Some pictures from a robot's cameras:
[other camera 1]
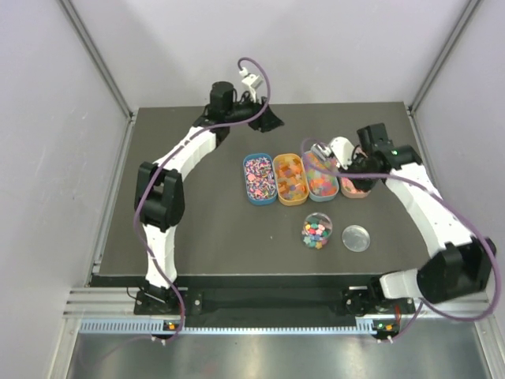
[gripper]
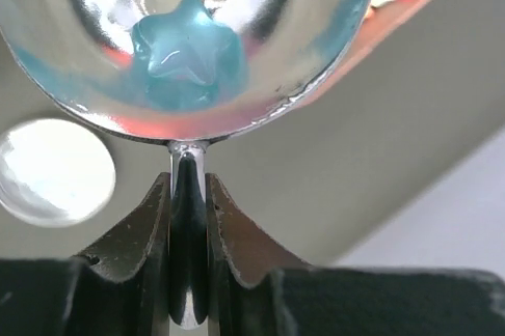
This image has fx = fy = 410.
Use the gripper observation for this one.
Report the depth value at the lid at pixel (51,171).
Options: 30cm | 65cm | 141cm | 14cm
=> 30cm
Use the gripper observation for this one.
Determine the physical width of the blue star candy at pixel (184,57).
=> 2cm
